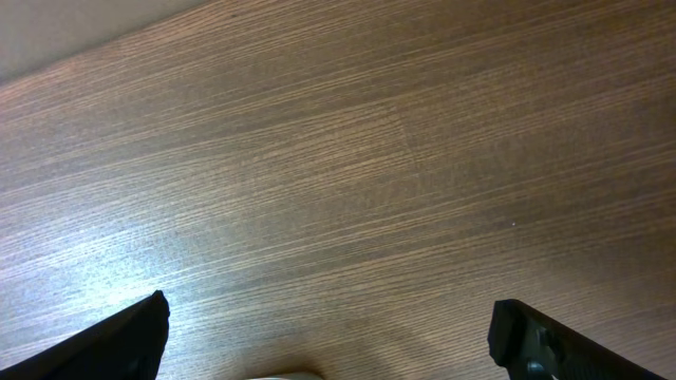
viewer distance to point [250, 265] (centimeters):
26.6
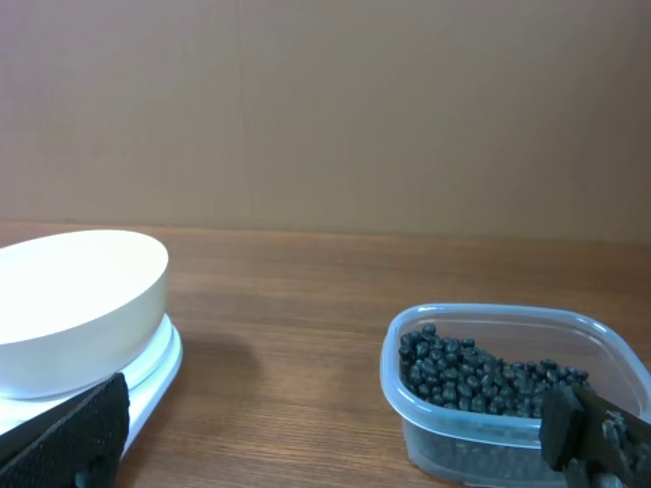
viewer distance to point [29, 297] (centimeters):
38.1
